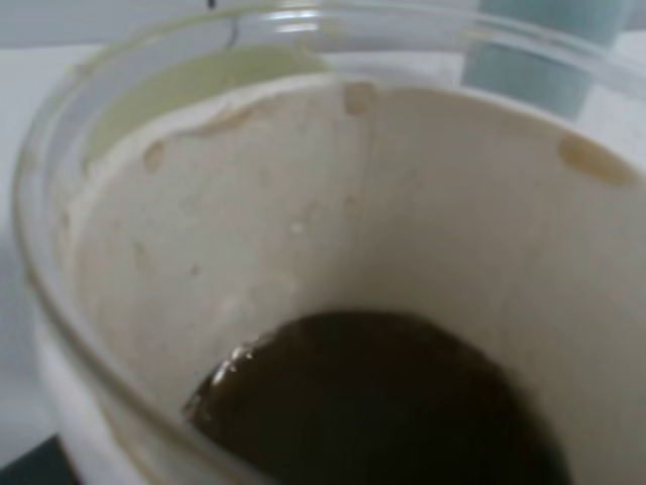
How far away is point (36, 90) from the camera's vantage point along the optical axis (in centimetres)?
24.3

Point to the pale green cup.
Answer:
(202, 85)

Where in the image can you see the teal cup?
(553, 14)
